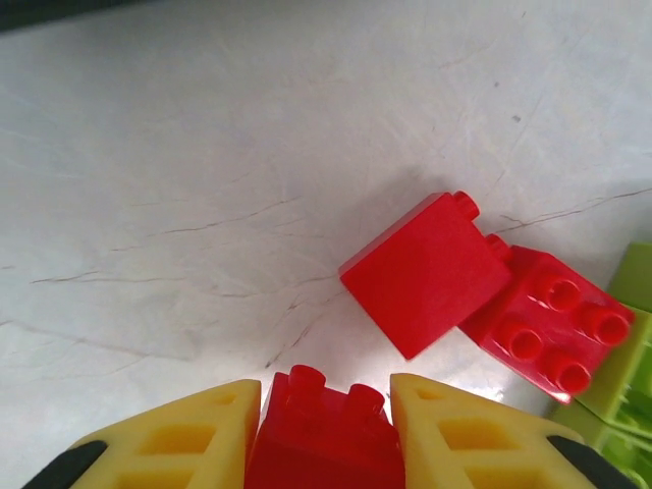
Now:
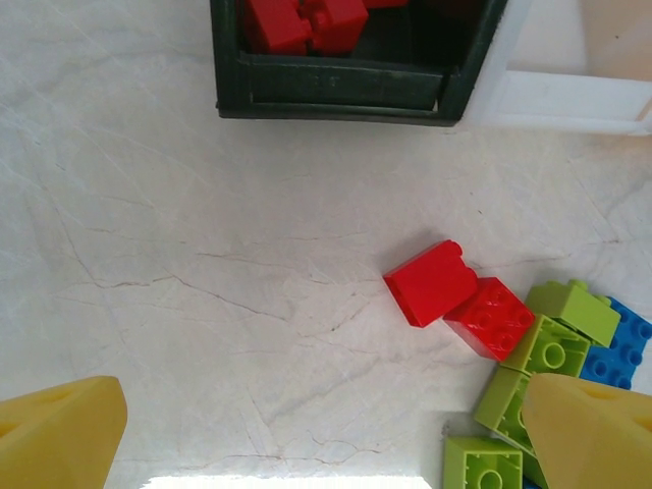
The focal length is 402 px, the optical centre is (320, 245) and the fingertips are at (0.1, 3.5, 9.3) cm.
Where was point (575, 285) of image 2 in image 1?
out of view
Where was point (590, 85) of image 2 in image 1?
out of view
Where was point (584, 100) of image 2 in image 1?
out of view
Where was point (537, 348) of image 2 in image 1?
[640, 381]
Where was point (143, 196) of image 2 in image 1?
out of view
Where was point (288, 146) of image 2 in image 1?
[136, 66]
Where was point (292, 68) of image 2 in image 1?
out of view
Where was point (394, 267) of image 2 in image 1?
[354, 255]
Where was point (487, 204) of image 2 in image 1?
[531, 99]
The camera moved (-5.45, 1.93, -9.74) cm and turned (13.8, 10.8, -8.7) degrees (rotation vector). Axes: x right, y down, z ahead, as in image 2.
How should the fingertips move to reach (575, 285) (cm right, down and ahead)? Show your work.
Same point in image 1: out of view, so can't triangulate
Estimated depth ≈ 20.2 cm
Right of the camera ≈ 13.0 cm
Down from the camera ≈ 2.0 cm
Offset = (right, down, depth) − fingertips = (13.0, 2.0, 20.2) − (0.1, 3.5, 9.3) = (12.9, -1.5, 10.9) cm
Between the fingers? no
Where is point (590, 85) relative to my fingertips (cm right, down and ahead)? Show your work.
Same point in image 1: out of view, so can't triangulate
Estimated depth ≈ 20.2 cm
Right of the camera ≈ 13.8 cm
Down from the camera ≈ -8.2 cm
Offset = (right, down, depth) − fingertips = (13.8, -8.2, 20.2) − (0.1, 3.5, 9.3) = (13.7, -11.7, 10.9) cm
Between the fingers? no
